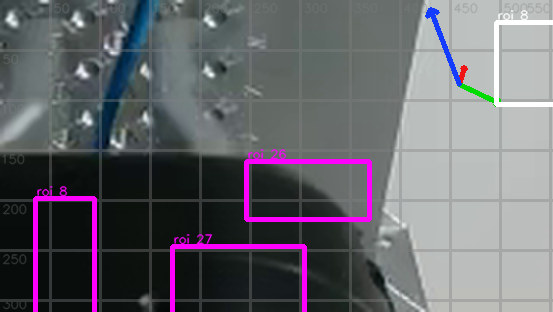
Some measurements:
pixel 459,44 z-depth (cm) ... 30.8
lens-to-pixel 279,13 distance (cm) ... 28.0
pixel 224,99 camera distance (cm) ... 30.2
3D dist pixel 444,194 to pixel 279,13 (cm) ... 11.8
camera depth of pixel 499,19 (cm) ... 30.3
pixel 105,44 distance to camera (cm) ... 28.1
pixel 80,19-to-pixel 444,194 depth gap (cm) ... 8.6
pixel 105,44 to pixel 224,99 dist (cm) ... 4.4
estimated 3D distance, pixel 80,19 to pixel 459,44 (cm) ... 12.3
